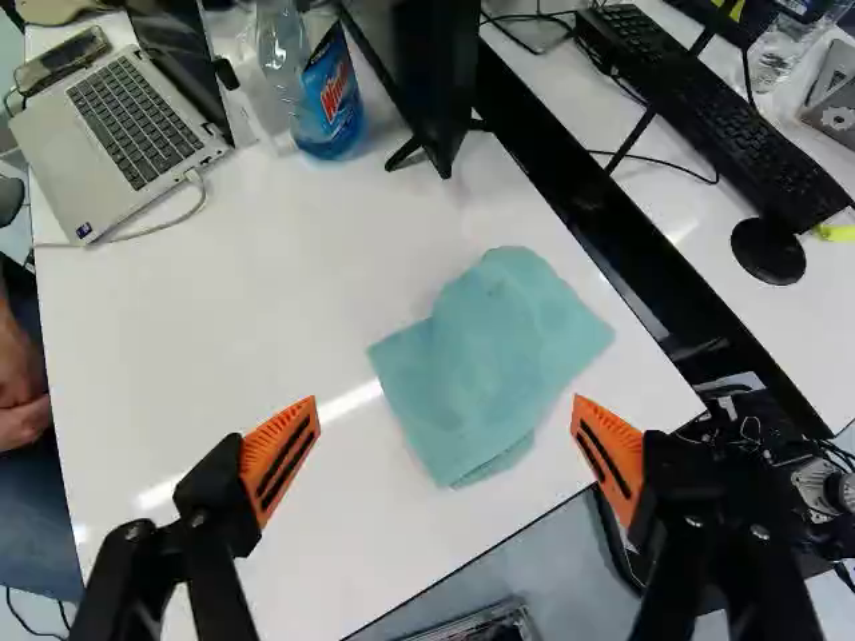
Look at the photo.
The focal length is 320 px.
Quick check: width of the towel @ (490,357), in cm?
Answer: 16.2 cm.
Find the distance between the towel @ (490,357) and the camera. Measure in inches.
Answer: 12.5 in.
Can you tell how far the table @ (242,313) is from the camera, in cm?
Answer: 35.3 cm.
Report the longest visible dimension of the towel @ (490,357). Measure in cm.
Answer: 23.0 cm.
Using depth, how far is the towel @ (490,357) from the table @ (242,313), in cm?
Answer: 27.7 cm.
